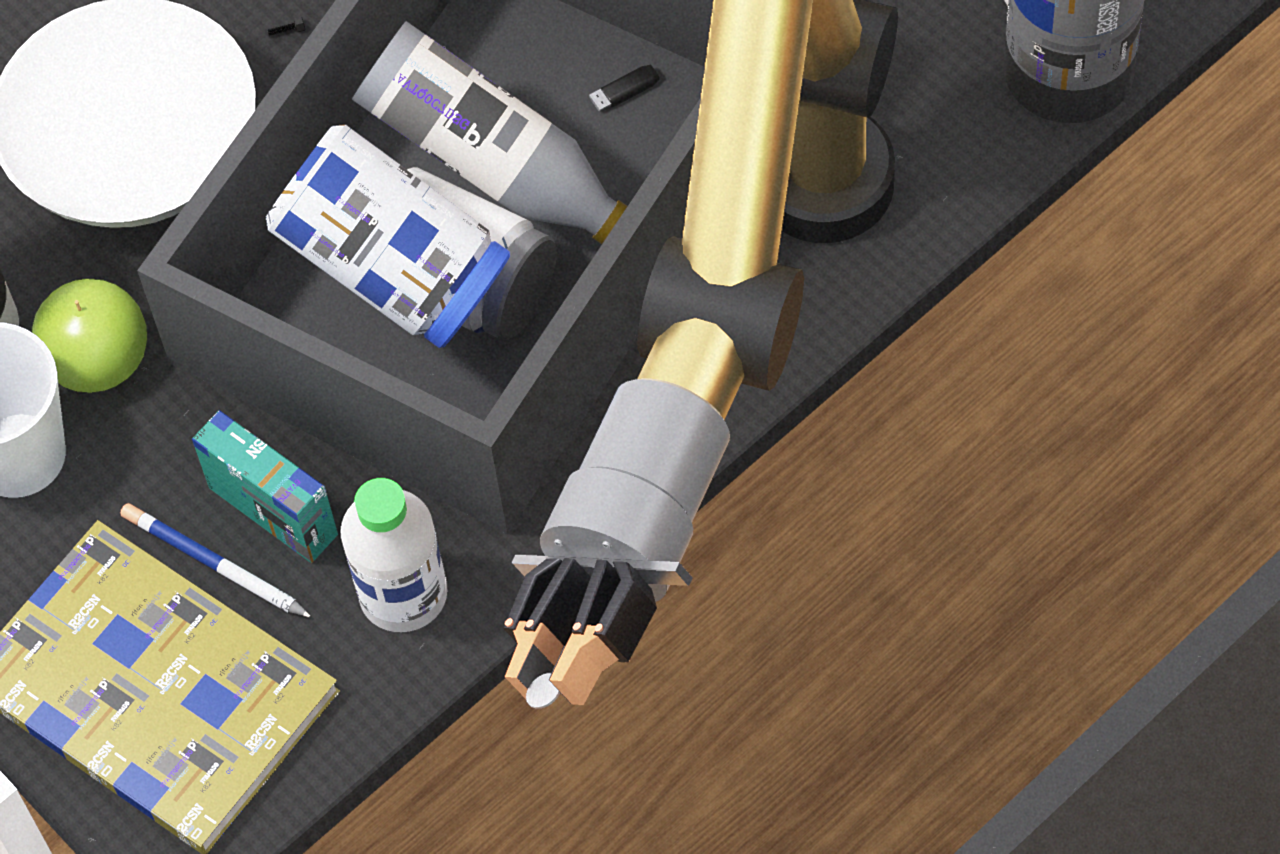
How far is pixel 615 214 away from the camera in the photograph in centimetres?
226.9

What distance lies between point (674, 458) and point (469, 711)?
3.507 ft

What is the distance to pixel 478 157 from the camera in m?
2.248

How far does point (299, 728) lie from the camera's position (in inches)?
85.40

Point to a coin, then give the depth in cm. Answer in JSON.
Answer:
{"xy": [541, 692], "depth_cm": 187.8}

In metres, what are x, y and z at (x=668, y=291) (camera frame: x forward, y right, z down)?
(1.967, 0.016, -0.076)

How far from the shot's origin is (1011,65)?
2346 mm

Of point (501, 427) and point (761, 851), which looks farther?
point (761, 851)

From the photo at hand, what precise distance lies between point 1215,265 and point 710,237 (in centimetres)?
124.6

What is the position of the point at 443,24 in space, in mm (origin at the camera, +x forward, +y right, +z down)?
(2416, -135, -277)

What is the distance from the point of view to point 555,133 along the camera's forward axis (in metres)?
2.261

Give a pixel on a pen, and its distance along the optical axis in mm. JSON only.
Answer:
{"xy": [212, 560], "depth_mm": 2225}

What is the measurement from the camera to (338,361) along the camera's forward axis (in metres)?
2.161

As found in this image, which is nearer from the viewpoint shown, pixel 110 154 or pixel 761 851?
pixel 110 154

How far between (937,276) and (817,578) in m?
0.722

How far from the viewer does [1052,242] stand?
123.37 inches

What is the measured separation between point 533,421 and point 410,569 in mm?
125

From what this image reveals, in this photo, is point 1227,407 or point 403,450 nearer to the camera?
point 403,450

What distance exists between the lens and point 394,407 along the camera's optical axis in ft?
7.081
